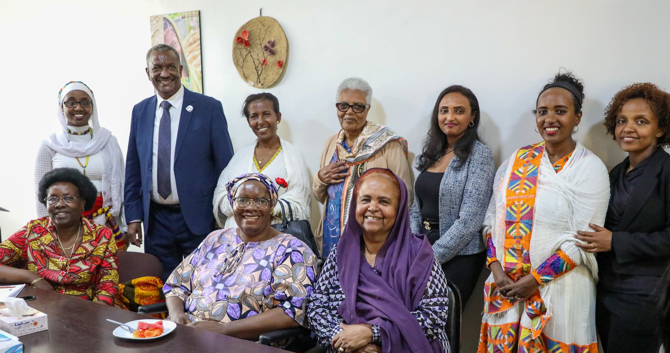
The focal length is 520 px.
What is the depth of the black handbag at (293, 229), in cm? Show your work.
Opposite edges: (271, 225), (320, 258)
Actual size ≈ 36.0 cm
Apparent size = √((320 - 271)² + (258 - 225)²) = 59 px
Depth = focal length · actual size / apparent size = 520 · 36.0 / 59 = 317.3 cm
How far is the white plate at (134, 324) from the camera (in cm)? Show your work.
Opposite edges: (113, 330), (175, 328)
Actual size ≈ 23.2 cm
Apparent size = √((175 - 113)² + (330 - 328)²) = 62 px
Depth = focal length · actual size / apparent size = 520 · 23.2 / 62 = 194.6 cm
